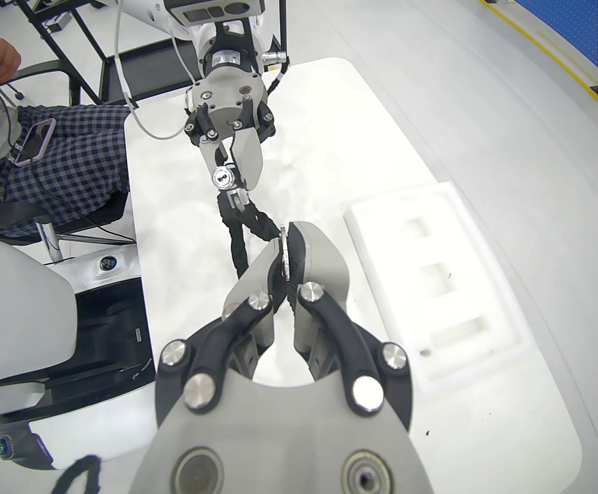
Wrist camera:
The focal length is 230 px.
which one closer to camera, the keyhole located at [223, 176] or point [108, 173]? the keyhole located at [223, 176]
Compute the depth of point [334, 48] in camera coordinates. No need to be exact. 160 centimeters
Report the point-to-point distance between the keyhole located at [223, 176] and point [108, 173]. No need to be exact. 52 centimeters
